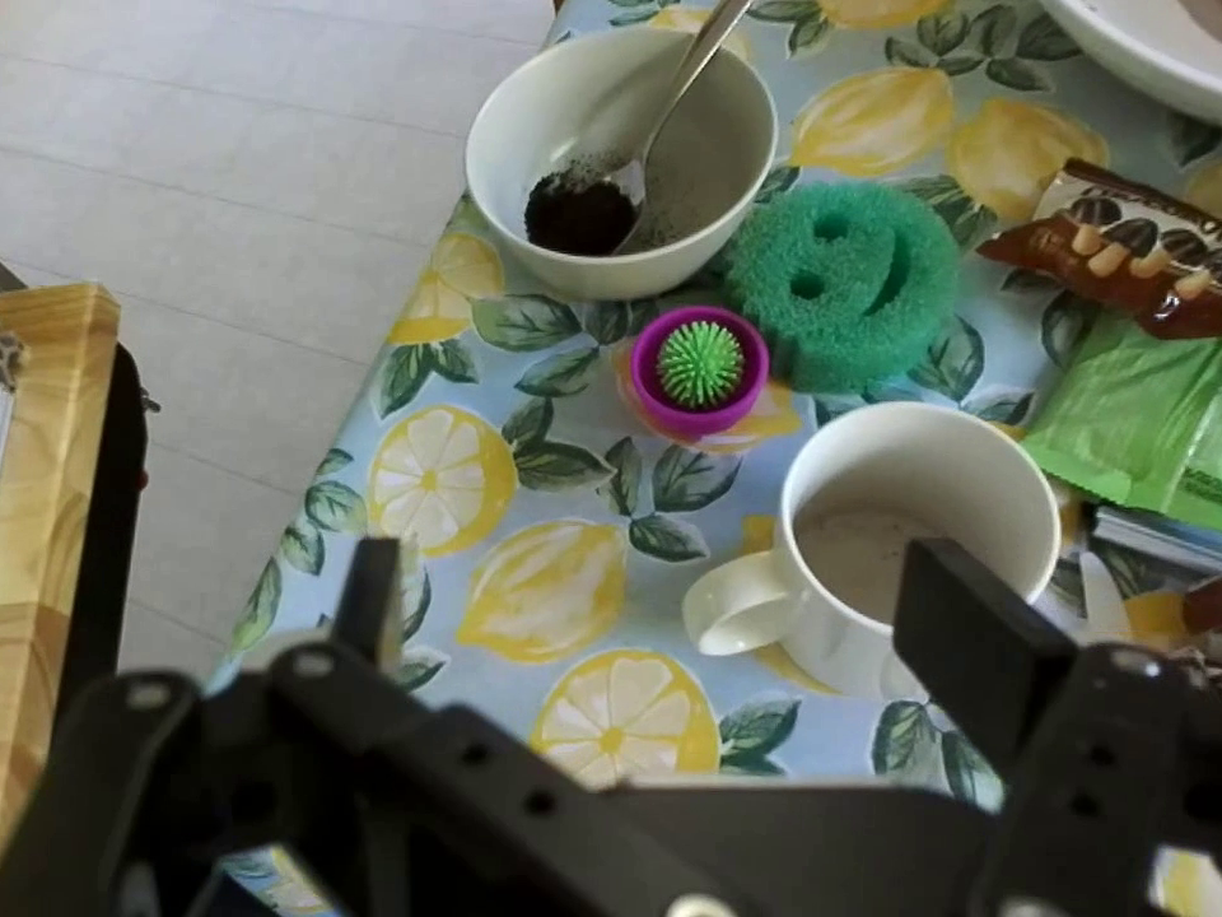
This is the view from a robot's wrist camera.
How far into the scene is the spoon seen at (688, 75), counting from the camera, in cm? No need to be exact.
45 centimetres.
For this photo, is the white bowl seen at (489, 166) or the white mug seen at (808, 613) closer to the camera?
The white mug.
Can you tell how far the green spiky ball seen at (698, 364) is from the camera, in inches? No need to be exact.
16 inches.
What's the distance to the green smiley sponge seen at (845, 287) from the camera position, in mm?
408 millimetres.
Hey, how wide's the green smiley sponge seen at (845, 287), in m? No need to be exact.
0.09 metres.
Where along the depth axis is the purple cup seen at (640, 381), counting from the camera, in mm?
422 millimetres.
